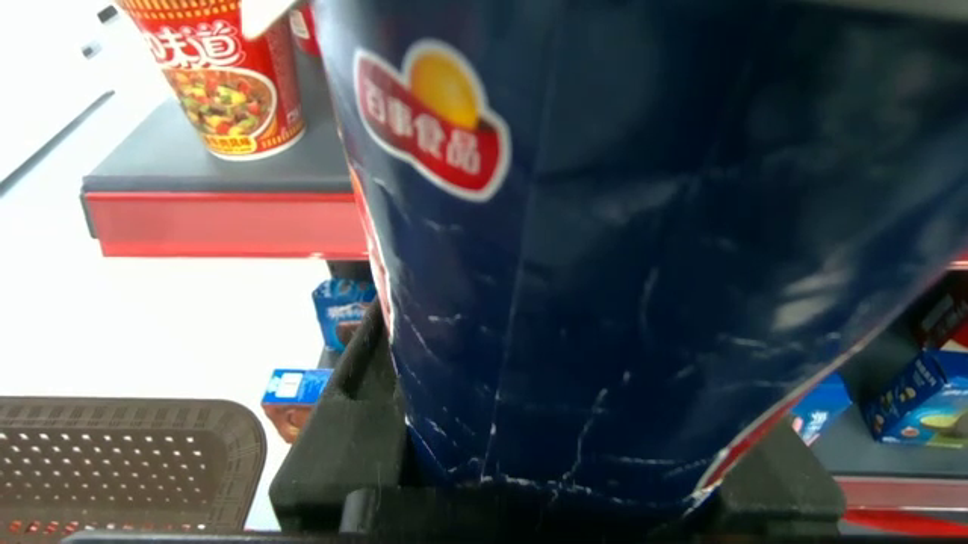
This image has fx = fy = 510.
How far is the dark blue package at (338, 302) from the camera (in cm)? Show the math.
Actual size ≈ 7.9 cm
Edge pixels: (322, 332), (352, 279)
Size in the image = √((352 - 322)² + (332 - 279)²) = 61 px
Depth = focal length · actual size / size in the image = 510 · 7.9 / 61 = 66.0 cm
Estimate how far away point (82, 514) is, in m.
0.281
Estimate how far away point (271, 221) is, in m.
0.288
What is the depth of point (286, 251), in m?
0.297
